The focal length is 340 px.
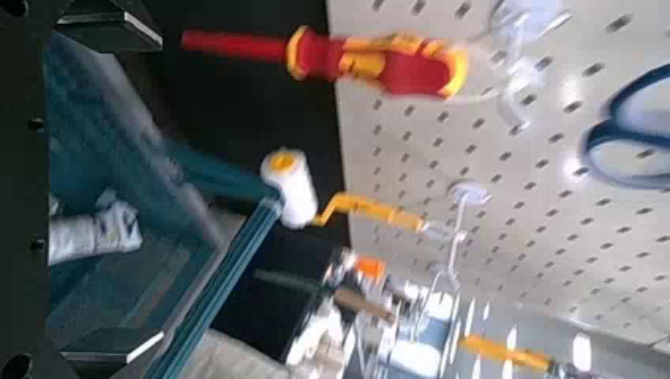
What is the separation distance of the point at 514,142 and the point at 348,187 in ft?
0.632

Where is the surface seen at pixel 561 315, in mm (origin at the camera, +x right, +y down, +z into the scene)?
(298, 162, 451)

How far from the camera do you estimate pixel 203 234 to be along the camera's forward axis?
386 mm

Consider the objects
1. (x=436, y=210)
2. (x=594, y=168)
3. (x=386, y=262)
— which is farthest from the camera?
(x=386, y=262)

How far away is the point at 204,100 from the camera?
41.7 centimetres

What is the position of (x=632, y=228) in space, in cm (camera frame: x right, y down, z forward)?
(25.9, 3.0, 29.8)

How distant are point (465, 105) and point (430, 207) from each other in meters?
0.142

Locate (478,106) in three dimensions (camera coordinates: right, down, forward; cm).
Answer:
(11.0, -6.8, 26.8)

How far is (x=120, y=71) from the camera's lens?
9.18 inches

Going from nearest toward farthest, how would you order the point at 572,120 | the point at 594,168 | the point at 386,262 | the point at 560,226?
the point at 594,168, the point at 572,120, the point at 560,226, the point at 386,262

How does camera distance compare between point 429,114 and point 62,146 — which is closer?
point 429,114

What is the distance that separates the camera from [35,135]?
0.070m

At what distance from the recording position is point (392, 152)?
0.343m

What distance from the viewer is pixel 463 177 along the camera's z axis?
0.330 metres

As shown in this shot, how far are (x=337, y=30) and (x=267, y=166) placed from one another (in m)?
0.137

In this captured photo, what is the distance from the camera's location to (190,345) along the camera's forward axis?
19.5 centimetres

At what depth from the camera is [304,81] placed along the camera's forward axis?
0.334 meters

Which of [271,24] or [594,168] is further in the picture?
[271,24]

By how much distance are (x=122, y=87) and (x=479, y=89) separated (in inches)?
10.12

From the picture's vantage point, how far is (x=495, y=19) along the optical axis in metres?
0.216

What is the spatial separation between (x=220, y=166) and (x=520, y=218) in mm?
288

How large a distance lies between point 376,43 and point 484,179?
19.4 centimetres

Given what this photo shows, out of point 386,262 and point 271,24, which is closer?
point 271,24
